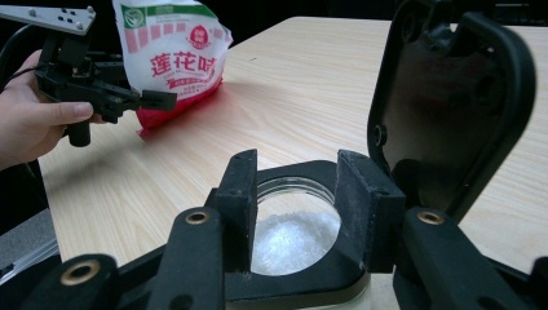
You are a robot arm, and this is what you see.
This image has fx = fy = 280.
### Tell me the distance from the viewpoint to the spot at 489,186. (in cm) Round it. Answer in a sentence.
The estimated depth of the spot at 489,186 from the camera is 21 cm.

### For this image, determine the depth of the spot at 83,14. (in cm) Round it. Answer in a sentence.
The camera sees the spot at 83,14 at a depth of 28 cm.

### Is the camera closer to the spot at 480,100 than to the spot at 69,182?
yep

### What distance separates the spot at 489,186 from the spot at 480,100 (cm)? Round it. Answer in a sentence.
The actual distance between the spot at 489,186 and the spot at 480,100 is close to 19 cm.

### The spot at 434,238 vs the spot at 509,256, which is nearer the lens? Answer in a sentence.
Between the spot at 509,256 and the spot at 434,238, the nearer to the camera turns out to be the spot at 434,238.

### Measure how far the spot at 434,238 and the spot at 83,14 are from each other. (in cm) Round it. Reply in plain English.
Straight-line distance, the spot at 434,238 to the spot at 83,14: 35 cm.

### the depth at the spot at 389,268 (cm)? Round it. Answer in a sentence.
The distance between the lens and the spot at 389,268 is 8 cm.

